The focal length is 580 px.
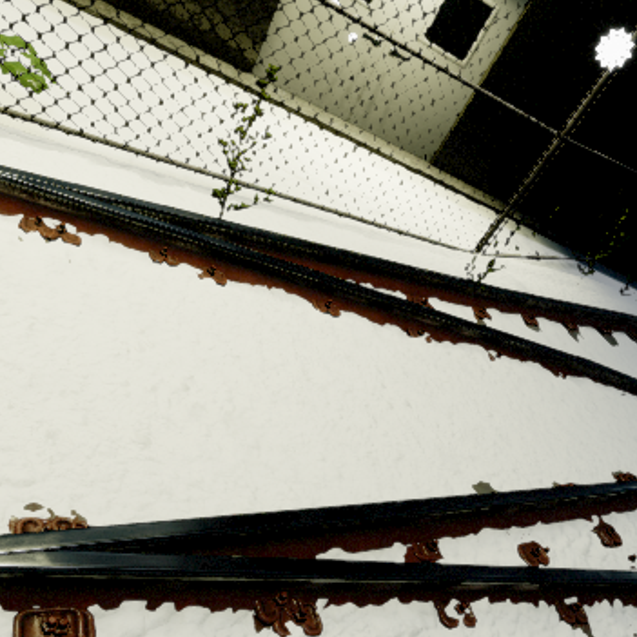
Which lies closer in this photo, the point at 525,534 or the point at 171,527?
the point at 171,527

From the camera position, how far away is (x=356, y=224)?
5957mm

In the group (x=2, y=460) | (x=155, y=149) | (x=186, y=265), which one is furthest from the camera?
(x=155, y=149)

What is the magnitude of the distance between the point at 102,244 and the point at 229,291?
704mm

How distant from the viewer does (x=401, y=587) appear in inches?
83.6

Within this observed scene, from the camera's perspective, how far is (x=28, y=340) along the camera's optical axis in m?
2.41

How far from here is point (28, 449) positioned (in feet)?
6.41

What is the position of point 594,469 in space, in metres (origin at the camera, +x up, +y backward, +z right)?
(-1.03, -3.79, 1.87)

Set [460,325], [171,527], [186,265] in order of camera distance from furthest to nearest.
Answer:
[460,325], [186,265], [171,527]

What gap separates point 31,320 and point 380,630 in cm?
190

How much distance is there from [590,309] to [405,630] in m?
4.91

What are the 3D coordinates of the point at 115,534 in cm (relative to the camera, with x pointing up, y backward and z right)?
(-65, -164, -60)

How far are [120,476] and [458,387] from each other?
2.44m

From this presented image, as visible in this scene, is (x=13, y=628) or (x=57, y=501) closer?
(x=13, y=628)

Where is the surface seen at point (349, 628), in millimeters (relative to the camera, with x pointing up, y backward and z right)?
(-1126, -1941, 114)

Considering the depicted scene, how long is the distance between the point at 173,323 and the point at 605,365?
4421 millimetres

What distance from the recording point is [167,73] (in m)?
6.76

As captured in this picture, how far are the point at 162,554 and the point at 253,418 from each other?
1.02 m

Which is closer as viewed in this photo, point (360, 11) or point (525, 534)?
point (525, 534)

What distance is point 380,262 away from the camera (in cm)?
433

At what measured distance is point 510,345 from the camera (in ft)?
15.1

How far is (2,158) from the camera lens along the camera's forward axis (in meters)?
3.42

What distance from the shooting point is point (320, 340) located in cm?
349
